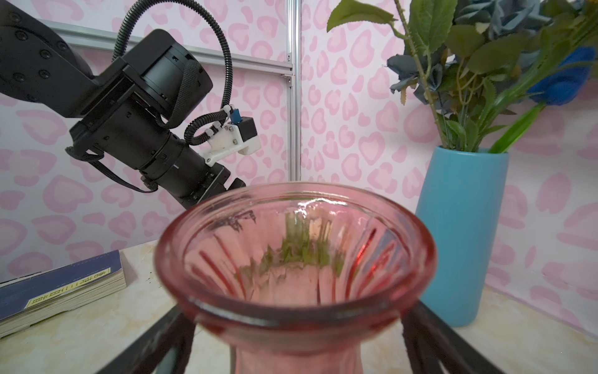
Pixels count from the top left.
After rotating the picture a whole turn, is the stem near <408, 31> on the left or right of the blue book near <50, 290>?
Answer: right
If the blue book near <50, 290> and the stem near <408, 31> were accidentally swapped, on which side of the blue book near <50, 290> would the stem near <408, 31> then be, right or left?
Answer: left
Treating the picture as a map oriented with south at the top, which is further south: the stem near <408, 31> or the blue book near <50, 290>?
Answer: the stem
